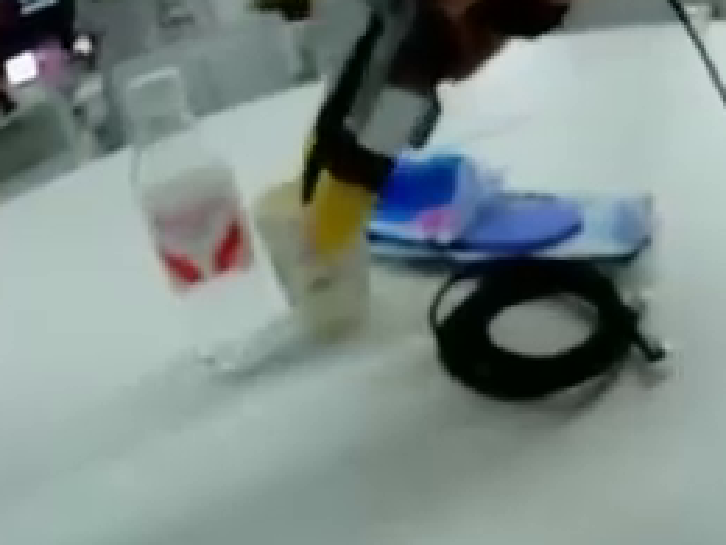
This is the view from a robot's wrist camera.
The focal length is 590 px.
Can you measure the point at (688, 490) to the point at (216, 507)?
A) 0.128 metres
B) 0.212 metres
B)

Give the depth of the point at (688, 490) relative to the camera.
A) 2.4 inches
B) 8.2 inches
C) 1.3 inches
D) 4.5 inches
B)

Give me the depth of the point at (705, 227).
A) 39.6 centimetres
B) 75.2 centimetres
A)

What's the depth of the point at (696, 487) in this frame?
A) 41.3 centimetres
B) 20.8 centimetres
B)

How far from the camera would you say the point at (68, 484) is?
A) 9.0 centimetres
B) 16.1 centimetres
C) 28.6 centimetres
C)

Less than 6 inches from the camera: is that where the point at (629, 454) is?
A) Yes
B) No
B)

